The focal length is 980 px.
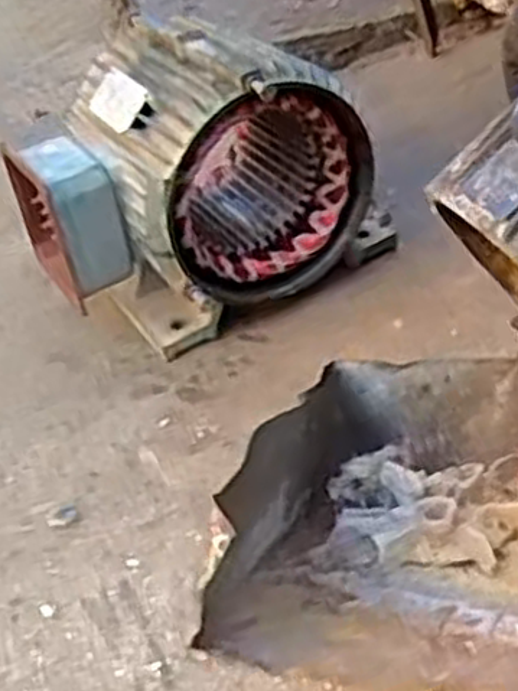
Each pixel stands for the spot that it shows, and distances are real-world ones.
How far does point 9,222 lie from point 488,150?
27.50 inches

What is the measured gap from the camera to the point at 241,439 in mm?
730

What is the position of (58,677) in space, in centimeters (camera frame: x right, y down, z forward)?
(-11.6, 19.1, 58.6)

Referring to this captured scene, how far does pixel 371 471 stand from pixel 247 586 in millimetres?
164

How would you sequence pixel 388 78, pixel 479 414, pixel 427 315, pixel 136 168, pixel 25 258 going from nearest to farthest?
1. pixel 479 414
2. pixel 136 168
3. pixel 427 315
4. pixel 25 258
5. pixel 388 78

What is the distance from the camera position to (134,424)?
753 millimetres

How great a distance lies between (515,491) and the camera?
0.627 meters

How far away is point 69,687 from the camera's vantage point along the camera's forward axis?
580 mm

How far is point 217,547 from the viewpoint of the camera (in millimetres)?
432

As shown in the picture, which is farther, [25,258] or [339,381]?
[25,258]

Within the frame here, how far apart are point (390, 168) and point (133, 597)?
0.531 meters

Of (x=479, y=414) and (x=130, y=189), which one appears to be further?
(x=130, y=189)

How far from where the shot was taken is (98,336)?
0.834 m

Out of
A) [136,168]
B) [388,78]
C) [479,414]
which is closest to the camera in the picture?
[479,414]

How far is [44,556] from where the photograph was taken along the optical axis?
65.9cm

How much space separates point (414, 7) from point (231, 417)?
59.5cm

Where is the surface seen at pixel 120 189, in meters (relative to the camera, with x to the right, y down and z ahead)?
(-0.106, -0.120, 0.749)

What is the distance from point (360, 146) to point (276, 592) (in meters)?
0.395

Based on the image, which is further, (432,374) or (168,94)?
(168,94)

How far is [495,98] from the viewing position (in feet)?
3.413

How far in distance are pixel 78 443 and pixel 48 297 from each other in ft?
0.638

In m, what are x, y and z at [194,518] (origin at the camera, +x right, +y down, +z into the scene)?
(-0.043, 0.115, 0.671)

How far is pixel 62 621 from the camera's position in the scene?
617mm
